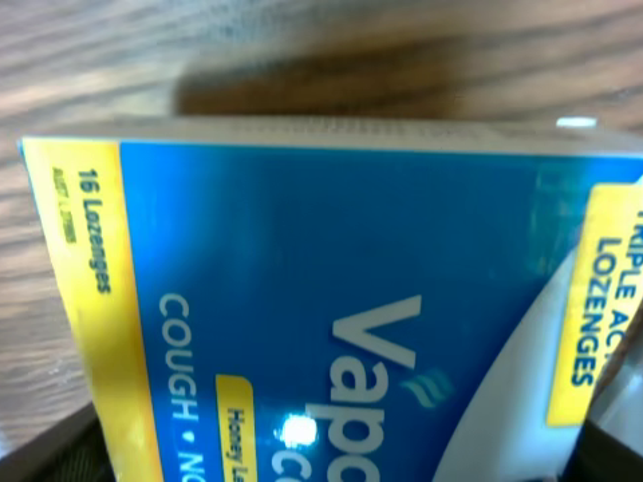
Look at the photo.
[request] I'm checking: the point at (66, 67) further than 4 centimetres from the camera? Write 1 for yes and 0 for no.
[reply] 1
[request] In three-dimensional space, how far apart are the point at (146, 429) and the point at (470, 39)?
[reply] approximately 9.4 centimetres
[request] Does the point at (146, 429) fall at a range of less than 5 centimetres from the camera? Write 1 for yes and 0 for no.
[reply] 0
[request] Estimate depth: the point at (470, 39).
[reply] approximately 8.9 centimetres
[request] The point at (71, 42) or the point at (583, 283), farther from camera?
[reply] the point at (71, 42)
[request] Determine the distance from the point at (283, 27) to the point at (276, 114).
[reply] approximately 1.8 centimetres
